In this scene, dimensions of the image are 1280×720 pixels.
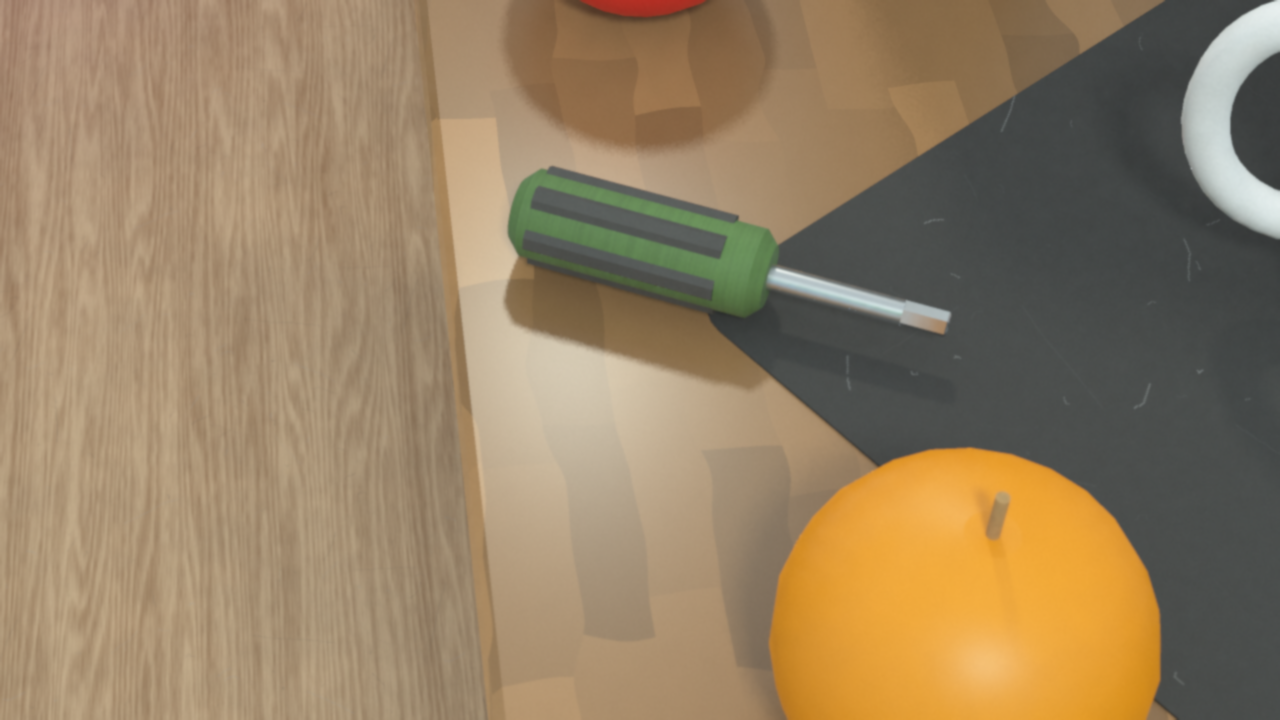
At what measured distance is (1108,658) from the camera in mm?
362

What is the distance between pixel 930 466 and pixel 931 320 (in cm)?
8.9

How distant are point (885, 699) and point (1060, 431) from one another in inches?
4.75

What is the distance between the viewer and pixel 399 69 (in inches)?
59.39

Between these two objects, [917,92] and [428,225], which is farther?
[428,225]

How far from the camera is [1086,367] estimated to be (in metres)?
0.476

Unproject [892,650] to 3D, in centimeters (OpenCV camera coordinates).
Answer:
(4.2, 4.8, 36.0)

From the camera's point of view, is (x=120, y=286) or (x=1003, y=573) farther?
(x=120, y=286)

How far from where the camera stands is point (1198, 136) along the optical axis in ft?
1.521

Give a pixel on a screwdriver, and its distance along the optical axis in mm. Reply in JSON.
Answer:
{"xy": [676, 251], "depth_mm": 468}

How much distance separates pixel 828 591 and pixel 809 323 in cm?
12.0

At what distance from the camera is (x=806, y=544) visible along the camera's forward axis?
383 millimetres

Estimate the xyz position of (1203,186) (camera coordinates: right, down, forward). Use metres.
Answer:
(0.123, -0.038, 0.474)

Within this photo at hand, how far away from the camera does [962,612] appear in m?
0.358

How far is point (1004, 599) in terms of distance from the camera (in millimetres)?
359

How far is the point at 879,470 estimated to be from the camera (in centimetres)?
38.8

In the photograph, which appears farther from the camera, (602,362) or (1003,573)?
(602,362)

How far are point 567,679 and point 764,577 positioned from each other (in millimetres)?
46
